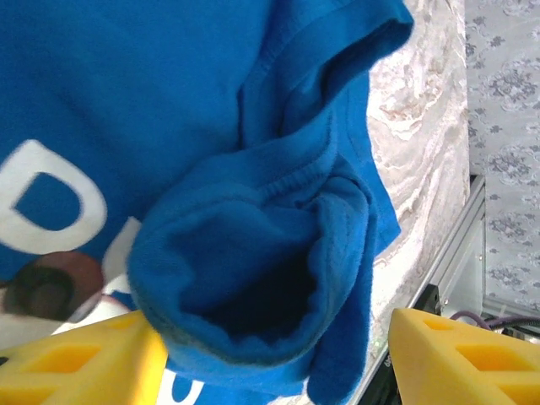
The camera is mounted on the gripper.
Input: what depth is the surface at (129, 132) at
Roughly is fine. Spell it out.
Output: Ten centimetres
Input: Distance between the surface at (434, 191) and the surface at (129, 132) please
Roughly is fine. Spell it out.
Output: Thirty-four centimetres
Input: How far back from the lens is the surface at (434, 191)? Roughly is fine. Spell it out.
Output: Thirty-six centimetres
